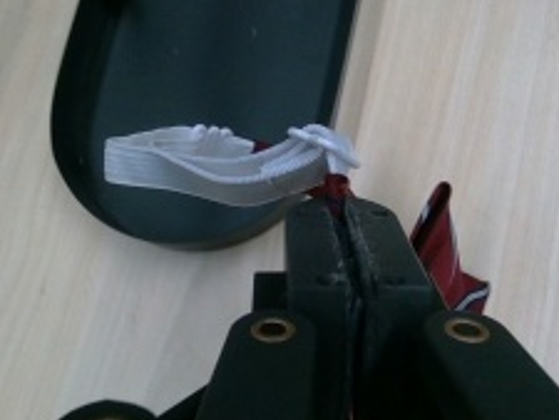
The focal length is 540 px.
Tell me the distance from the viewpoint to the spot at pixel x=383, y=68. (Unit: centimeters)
29.9 cm
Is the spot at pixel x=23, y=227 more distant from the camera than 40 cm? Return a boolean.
false
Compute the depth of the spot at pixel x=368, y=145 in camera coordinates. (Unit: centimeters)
29.1 cm
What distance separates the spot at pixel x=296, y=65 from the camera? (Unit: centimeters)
30.5 cm
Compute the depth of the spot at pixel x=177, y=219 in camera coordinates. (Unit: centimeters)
29.7 cm
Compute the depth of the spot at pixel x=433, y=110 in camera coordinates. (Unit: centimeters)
28.9 cm
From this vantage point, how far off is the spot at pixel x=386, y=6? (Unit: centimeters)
30.8 cm
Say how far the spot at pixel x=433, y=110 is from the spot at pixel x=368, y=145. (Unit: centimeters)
4.0 cm
